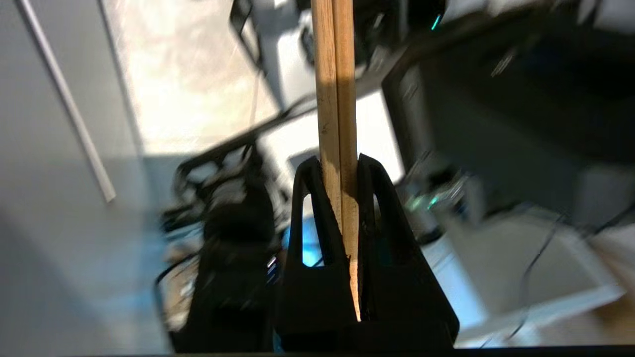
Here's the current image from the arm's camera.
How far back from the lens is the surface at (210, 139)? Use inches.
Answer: 47.6 inches.
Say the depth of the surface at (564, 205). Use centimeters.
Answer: 22.6 centimeters.
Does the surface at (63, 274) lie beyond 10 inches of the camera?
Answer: Yes.
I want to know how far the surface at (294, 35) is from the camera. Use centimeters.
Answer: 68.2 centimeters.
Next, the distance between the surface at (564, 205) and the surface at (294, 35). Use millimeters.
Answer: 607 millimeters.
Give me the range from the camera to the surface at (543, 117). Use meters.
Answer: 0.250 meters.
